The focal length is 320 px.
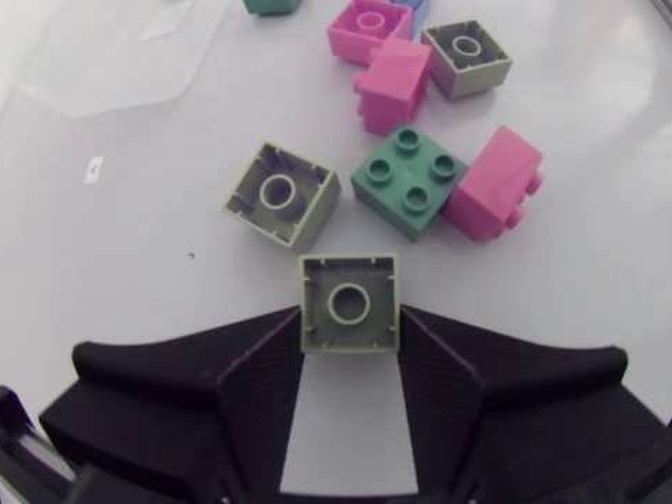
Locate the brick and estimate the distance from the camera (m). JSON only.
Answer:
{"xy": [350, 303], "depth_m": 0.104}

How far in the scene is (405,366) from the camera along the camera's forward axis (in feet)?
0.297

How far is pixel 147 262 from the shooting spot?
5.42 inches

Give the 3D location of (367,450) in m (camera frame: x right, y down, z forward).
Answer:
(0.012, 0.080, 0.109)

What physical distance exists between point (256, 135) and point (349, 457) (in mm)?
148

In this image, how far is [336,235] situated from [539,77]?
13.7 centimetres

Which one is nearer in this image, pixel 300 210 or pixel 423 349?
pixel 423 349

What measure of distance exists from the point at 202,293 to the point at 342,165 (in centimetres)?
8.2

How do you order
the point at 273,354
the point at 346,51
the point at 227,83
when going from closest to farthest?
the point at 273,354, the point at 346,51, the point at 227,83

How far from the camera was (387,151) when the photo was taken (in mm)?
108

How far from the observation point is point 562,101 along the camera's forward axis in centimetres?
12.1

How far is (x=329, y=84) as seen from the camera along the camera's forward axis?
0.457 ft

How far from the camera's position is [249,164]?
0.365ft

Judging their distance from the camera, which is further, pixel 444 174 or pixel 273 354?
pixel 444 174

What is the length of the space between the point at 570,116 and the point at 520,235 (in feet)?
0.249

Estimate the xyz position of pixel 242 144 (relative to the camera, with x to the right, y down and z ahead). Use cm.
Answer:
(-4.5, -5.0, 14.0)

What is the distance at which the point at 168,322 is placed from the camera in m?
0.131

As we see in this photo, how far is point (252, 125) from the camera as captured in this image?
141 millimetres
